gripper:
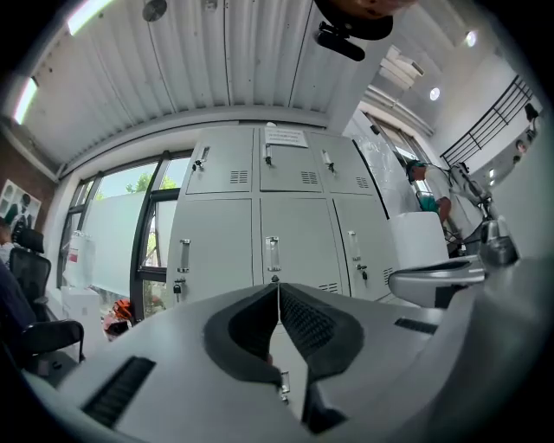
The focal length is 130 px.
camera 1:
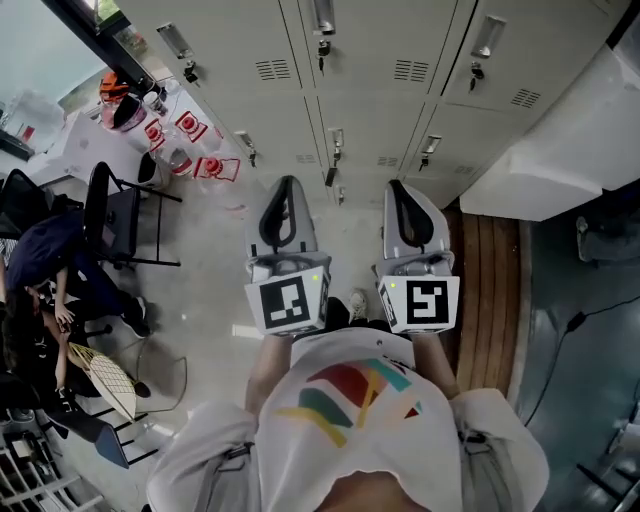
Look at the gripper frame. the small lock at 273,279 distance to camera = 0.366 metres.
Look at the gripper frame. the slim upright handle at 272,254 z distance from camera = 0.393 metres.
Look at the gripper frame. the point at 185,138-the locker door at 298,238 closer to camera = The locker door at 298,238.
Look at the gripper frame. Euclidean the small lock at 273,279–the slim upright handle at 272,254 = 0.073 metres.
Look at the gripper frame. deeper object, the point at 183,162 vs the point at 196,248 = The point at 183,162.
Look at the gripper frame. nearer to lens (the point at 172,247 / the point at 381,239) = The point at 172,247.
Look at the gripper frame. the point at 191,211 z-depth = 0.406 metres.
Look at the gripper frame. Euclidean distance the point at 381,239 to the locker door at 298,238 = 0.370 metres.
